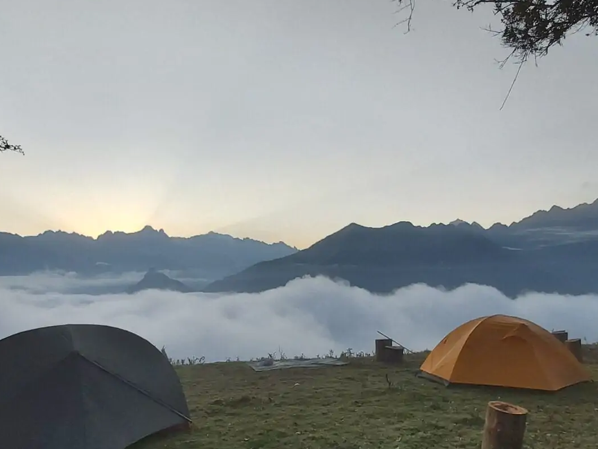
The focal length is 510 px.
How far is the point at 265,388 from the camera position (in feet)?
33.8

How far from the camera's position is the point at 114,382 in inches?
264

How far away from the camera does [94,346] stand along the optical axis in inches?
271

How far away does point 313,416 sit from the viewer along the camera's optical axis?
7992 millimetres

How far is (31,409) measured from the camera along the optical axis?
6.09 metres

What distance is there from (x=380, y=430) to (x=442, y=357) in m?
3.75

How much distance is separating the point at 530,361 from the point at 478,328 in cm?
113

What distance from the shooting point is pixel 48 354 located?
21.5 feet

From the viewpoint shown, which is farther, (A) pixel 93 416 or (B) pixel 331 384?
(B) pixel 331 384

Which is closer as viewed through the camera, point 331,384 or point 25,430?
point 25,430

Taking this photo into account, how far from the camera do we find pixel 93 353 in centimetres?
676

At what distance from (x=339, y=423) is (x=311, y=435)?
0.71 meters

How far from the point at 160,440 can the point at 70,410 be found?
1.42m

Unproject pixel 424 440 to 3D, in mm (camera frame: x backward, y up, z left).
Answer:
(-6694, -3002, -1724)

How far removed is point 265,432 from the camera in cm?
716

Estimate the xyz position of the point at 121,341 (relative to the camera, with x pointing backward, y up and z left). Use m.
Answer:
(-7.34, -1.77, 2.64)

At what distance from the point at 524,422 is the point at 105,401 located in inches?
209

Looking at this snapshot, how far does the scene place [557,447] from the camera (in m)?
6.36

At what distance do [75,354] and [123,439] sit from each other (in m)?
1.29

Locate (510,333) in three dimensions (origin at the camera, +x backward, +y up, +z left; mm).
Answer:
(-9742, -2167, -4098)
